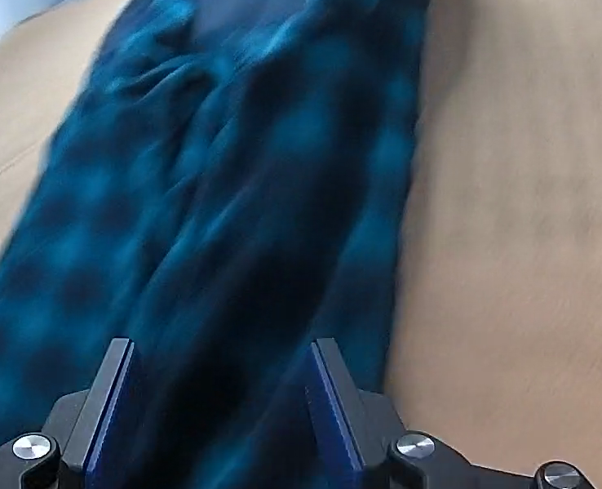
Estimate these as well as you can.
Question: Let me know the depth of pixel (321, 394). Roughly is fine. Say it as you would aloud.
Answer: ten centimetres

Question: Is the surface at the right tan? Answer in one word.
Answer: Yes

Question: What's the distance to pixel (504, 208) from the camera position? Roughly is fine. Say it as you would aloud.
Answer: twenty-five centimetres

Question: Guess how far pixel (538, 246) is from the lens. Roughly is fine. Say it as you would aloud.
Answer: twenty-three centimetres

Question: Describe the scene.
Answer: A piece of dark blue and teal checked fabric, possibly a garment, lies wrinkled on a plain tan surface. Two dark gripper fingers reach in from the bottom edge of the view. The image is somewhat blurry.

Question: Given pixel (45, 224) and the spot at (233, 168), return the one farther from the camera.
Answer: pixel (45, 224)

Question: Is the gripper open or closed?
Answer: The gripper is open, with a gap between its two fingers.

